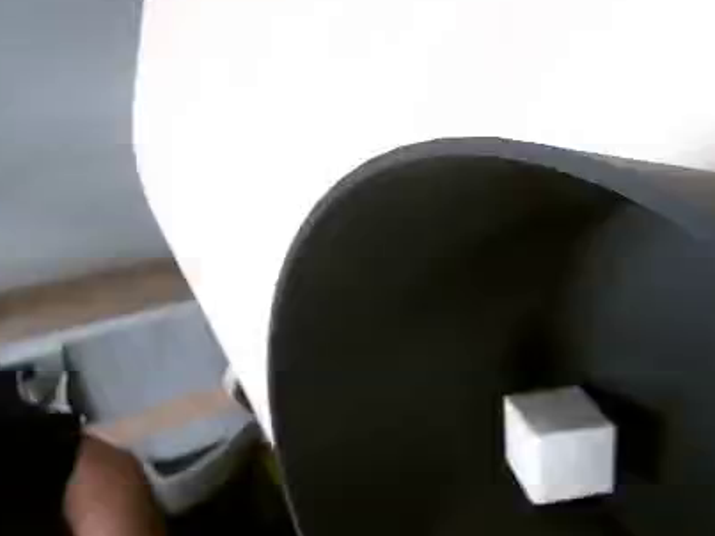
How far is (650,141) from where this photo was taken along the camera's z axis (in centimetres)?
17.1

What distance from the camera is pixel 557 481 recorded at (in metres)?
0.17

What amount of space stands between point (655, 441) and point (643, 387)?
0.01 meters

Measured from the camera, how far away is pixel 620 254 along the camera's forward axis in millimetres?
181

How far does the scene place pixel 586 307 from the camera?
0.19 m

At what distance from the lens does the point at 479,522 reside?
0.20 m

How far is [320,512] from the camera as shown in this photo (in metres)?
0.19

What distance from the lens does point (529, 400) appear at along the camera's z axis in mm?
189

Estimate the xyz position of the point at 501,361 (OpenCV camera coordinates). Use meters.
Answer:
(0.046, 0.030, 0.204)

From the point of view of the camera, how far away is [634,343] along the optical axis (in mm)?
182

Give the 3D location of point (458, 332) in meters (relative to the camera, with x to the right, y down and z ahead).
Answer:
(0.031, 0.020, 0.198)

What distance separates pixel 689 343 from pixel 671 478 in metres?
0.04

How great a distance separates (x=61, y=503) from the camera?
516 millimetres

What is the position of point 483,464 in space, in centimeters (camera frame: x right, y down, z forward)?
(4.2, 6.6, 20.9)

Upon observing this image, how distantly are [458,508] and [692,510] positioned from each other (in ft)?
0.21

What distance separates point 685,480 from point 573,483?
1.15 inches

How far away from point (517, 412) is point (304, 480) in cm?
6.7

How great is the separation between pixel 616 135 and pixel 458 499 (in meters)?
0.12
